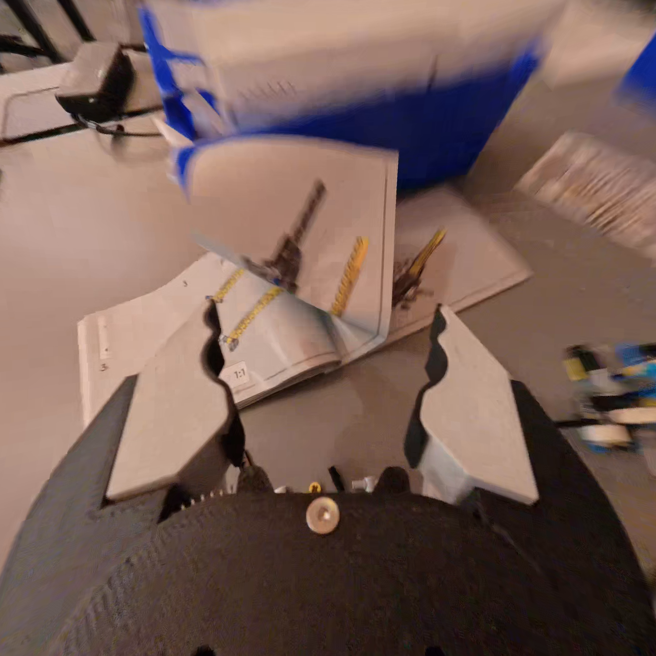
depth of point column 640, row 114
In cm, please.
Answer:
approx. 33.1 centimeters
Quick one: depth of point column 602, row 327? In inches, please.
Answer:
approx. 8.7 inches
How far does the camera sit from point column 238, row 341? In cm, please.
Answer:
approx. 20.6 centimeters
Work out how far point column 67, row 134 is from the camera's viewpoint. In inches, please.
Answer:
approx. 13.5 inches
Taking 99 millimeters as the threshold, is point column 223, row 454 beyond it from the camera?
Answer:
no
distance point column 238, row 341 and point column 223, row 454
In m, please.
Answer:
approx. 0.146 meters
